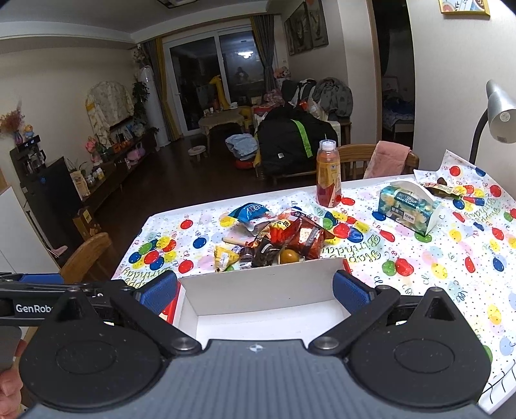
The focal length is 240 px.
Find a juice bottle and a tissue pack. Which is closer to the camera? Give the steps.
Juice bottle: pixel (328, 159), depth ≈ 59.8 cm
Tissue pack: pixel (405, 201), depth ≈ 51.3 cm
Depths: 51.3 < 59.8
Answer: tissue pack
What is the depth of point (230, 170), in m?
2.87
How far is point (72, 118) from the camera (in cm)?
228.3
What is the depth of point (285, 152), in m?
2.03
